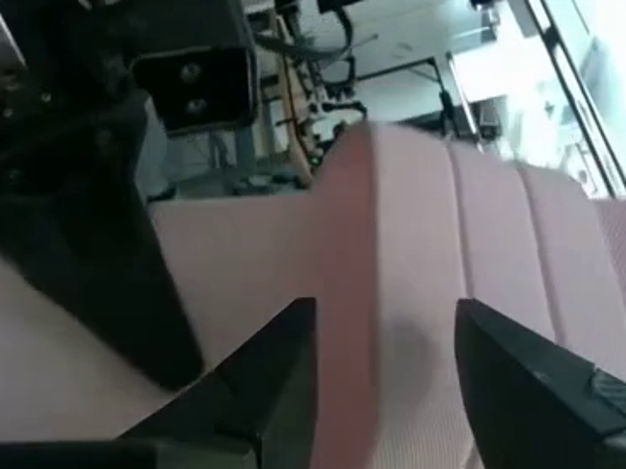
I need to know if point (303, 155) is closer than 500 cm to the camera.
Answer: Yes
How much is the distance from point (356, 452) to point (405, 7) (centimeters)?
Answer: About 494.4 cm.
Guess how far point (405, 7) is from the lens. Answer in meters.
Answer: The depth is 4.583 m.
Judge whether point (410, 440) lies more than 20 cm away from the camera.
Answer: No
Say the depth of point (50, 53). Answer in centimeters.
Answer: It's roughly 14.3 cm from the lens.
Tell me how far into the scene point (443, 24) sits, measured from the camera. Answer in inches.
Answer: 182.5 in.
